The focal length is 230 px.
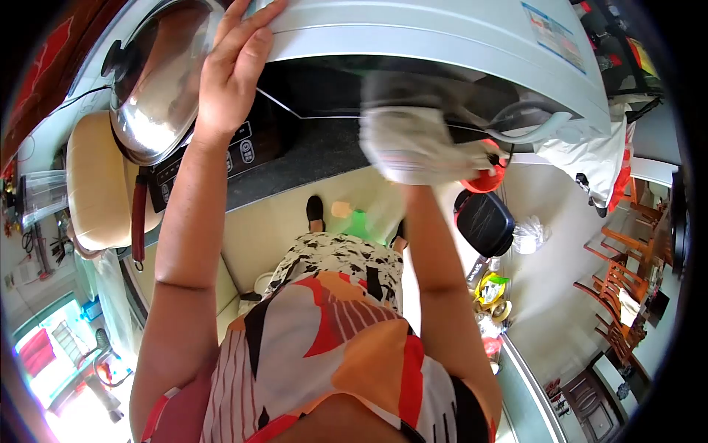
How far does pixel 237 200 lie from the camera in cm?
44.9

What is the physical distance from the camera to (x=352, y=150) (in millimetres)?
398

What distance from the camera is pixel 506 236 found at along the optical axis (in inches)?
43.10

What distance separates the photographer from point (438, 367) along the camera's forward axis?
0.605ft

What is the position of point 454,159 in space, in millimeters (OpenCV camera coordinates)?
(196, -111, 345)

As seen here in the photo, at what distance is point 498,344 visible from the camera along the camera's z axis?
122.6 cm

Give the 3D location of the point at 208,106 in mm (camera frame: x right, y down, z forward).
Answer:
(-110, -97, 146)

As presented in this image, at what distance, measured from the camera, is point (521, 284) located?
1.15 m

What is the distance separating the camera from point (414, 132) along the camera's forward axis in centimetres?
26.8

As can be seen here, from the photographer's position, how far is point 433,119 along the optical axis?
26.3cm

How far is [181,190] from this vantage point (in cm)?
18.2

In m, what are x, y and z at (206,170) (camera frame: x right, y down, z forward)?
(-0.125, -0.049, 0.180)
